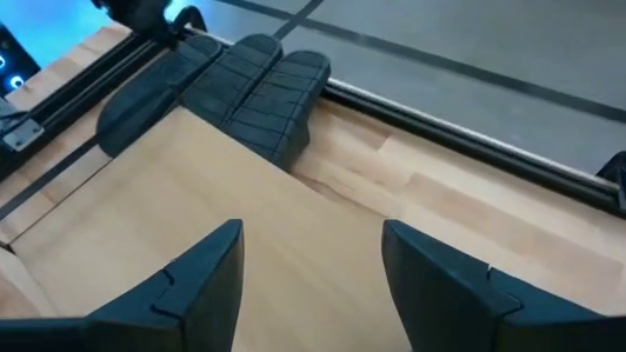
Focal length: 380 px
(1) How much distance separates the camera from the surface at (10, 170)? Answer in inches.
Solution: The distance between the lens and the surface at (10, 170) is 21.3 in.
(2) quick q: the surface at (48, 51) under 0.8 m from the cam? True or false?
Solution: False.
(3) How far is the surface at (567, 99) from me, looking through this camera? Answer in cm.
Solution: Looking through the camera, the surface at (567, 99) is about 163.0 cm away.
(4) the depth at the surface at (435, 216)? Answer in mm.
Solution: The camera sees the surface at (435, 216) at a depth of 448 mm.
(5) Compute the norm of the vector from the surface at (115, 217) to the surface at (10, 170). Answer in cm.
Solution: The real-world distance between the surface at (115, 217) and the surface at (10, 170) is approximately 36.9 cm.
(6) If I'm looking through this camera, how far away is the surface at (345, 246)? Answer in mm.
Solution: The range from the camera to the surface at (345, 246) is 279 mm.
